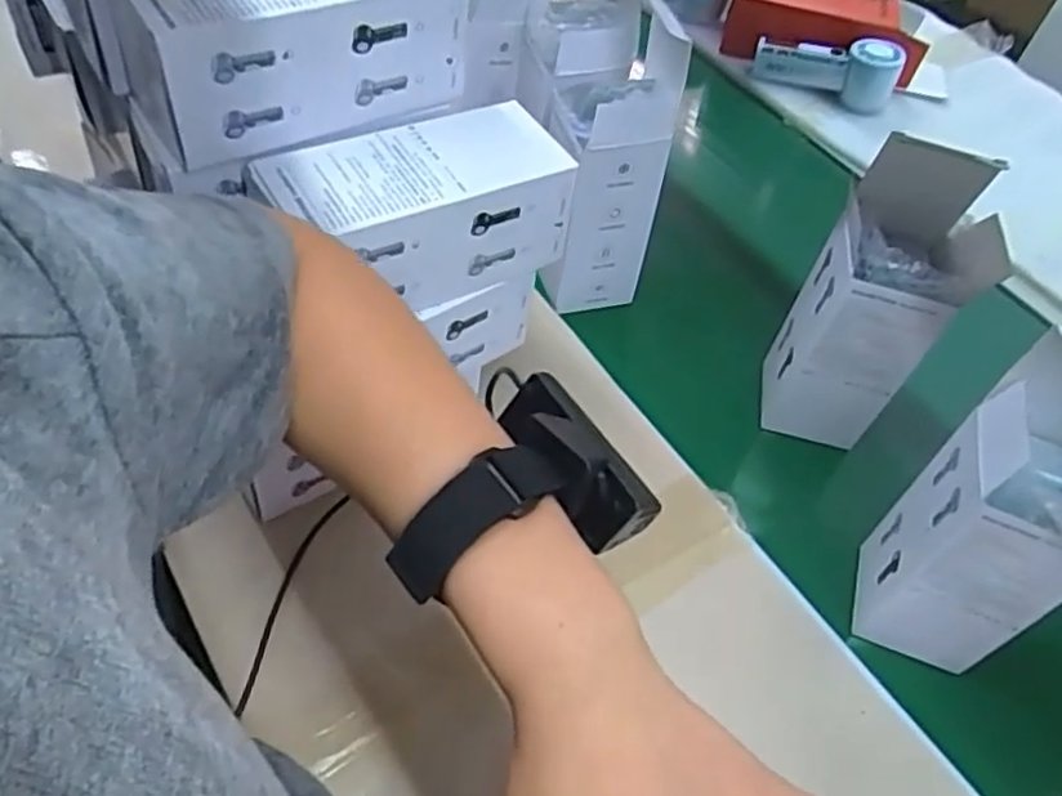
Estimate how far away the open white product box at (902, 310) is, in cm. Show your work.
Edge pixels: (972, 152), (820, 443)
Physical size ≈ 22.7 cm
Apparent size = sqrt((972 - 820)^2 + (443 - 152)^2) = 328 px
Focal length ≈ 820 px
Distance from the camera = focal length * physical size / apparent size = 820 * 22.7 / 328 = 56.8 cm
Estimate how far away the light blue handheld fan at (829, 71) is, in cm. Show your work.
Edge pixels: (759, 38), (895, 86)
Physical size ≈ 16.3 cm
Apparent size = sqrt((895 - 759)^2 + (86 - 38)^2) = 144 px
Distance from the camera = focal length * physical size / apparent size = 820 * 16.3 / 144 = 92.8 cm
